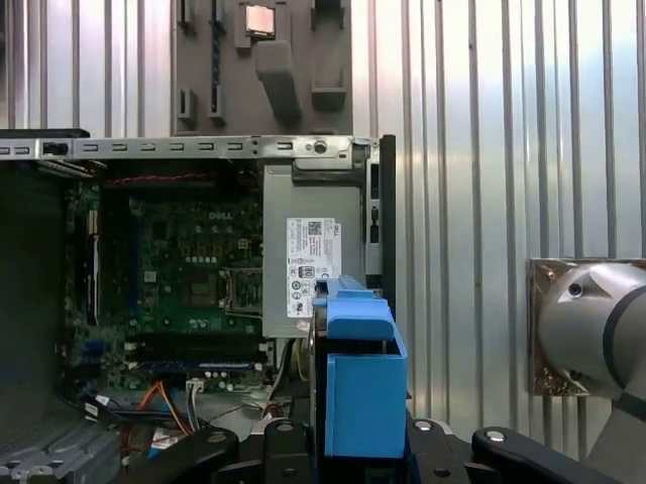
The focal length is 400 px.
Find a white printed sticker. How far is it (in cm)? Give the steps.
Pixel: (313, 237)
Endpoints: (287, 267), (341, 267)
Size in the image = 341 - 287 = 54 px
Real size ≈ 4.3 cm
Distance from the camera = focal length * real size / size in the image = 400 * 4.3 / 54 = 31.9 cm
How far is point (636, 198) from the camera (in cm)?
47.1
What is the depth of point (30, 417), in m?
0.402
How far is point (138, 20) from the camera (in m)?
0.482
